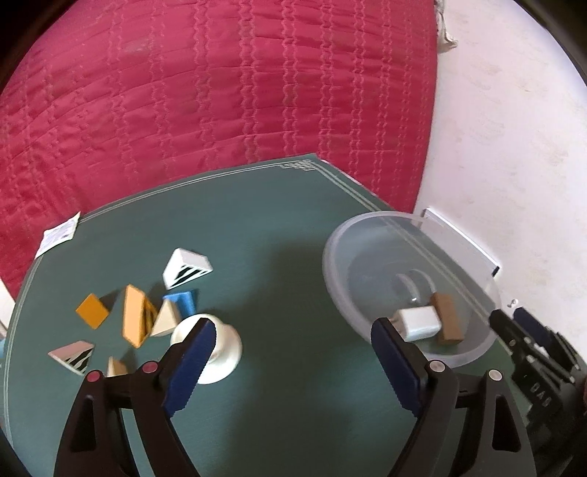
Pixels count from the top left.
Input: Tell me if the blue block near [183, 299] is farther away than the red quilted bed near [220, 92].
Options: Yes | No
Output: No
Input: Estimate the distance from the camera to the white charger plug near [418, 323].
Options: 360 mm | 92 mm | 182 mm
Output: 182 mm
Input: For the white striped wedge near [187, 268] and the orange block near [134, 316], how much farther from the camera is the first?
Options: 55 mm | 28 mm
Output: 55 mm
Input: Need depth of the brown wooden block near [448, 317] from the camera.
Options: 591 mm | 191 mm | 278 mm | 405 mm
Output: 191 mm
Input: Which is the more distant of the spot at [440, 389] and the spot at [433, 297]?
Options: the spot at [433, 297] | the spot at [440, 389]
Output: the spot at [433, 297]
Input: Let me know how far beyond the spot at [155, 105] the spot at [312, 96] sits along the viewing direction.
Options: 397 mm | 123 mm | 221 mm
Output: 123 mm
